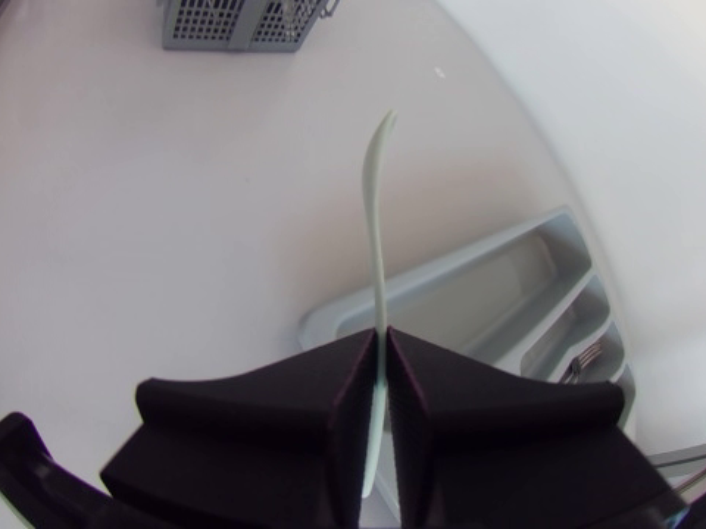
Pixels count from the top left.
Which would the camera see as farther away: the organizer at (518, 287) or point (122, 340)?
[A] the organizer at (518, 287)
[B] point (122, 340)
A
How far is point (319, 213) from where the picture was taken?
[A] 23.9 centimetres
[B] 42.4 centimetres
A
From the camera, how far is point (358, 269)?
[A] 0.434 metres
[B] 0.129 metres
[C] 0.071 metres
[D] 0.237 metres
D
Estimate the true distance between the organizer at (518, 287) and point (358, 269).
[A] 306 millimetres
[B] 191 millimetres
B
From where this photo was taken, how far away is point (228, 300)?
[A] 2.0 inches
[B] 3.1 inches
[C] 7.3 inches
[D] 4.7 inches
C
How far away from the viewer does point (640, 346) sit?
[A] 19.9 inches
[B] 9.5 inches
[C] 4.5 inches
A
